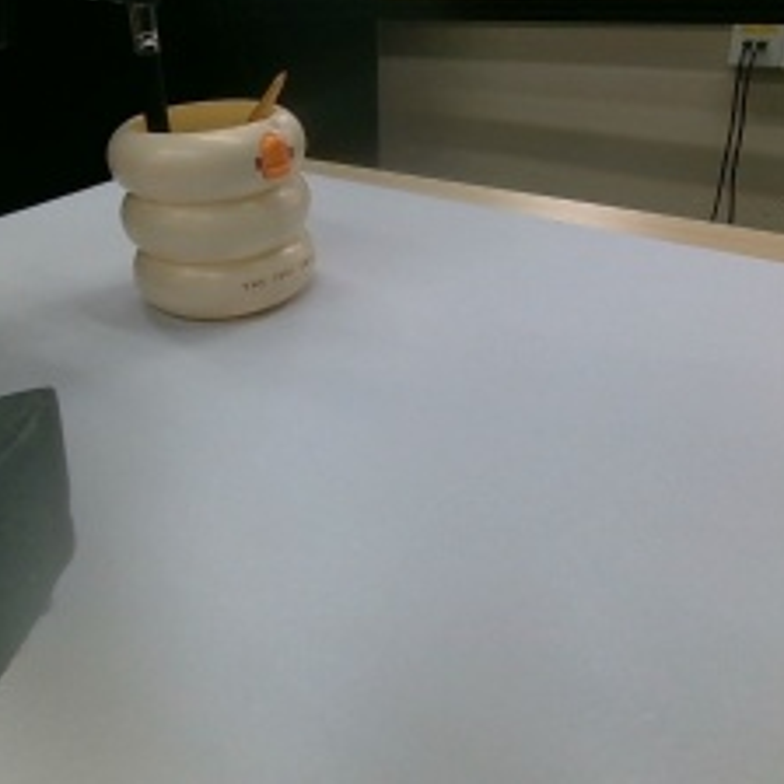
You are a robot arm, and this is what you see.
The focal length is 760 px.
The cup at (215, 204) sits 37.7 cm from the camera.
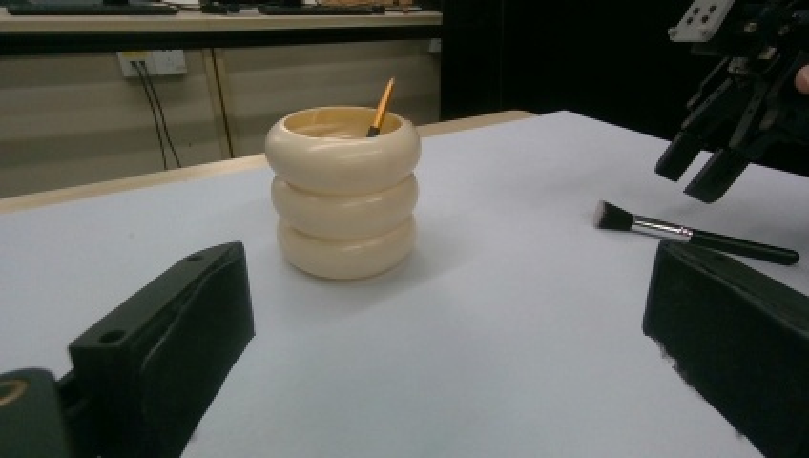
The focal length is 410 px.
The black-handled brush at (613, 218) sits 35.3 cm from the camera.
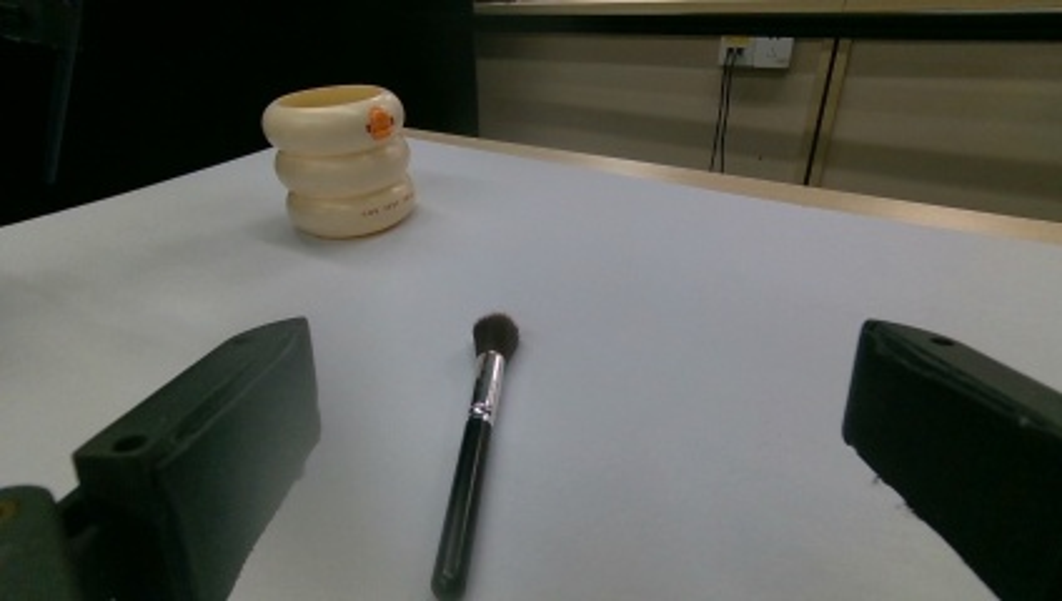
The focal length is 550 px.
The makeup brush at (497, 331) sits 28.1 cm from the camera.
